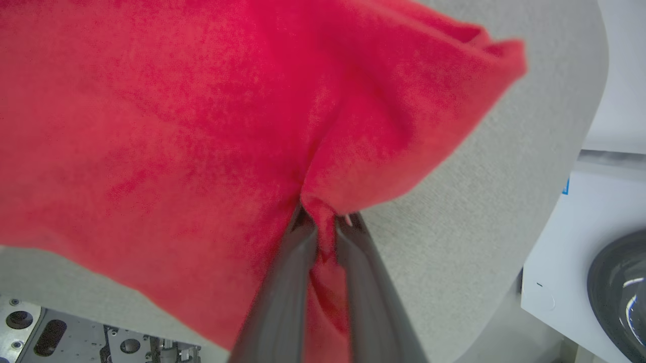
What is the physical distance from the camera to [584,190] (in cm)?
60.8

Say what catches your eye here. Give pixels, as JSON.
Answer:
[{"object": "garment", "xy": [176, 126]}]

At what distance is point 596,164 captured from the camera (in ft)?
2.035
